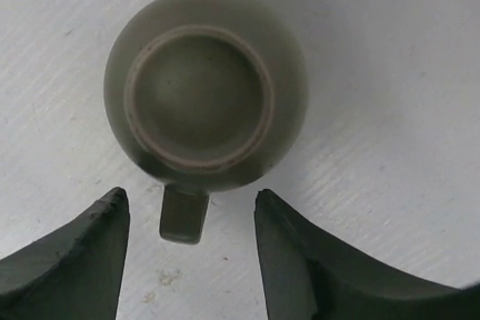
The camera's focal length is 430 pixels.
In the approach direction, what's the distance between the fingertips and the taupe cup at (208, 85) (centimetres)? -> About 0.6 centimetres.
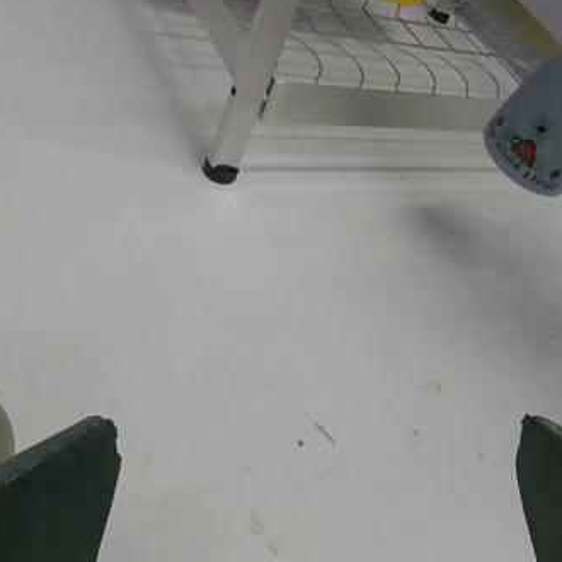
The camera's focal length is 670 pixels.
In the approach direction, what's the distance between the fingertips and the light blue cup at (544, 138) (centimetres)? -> About 28.0 centimetres.
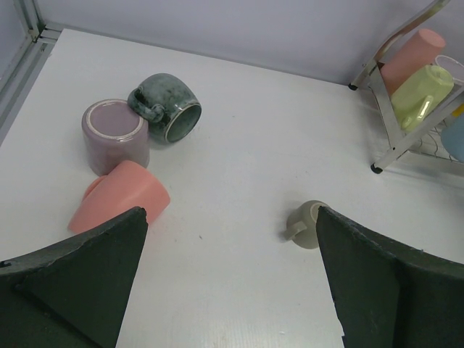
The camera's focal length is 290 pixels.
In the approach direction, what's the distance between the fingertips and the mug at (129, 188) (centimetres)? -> About 11.6 centimetres.
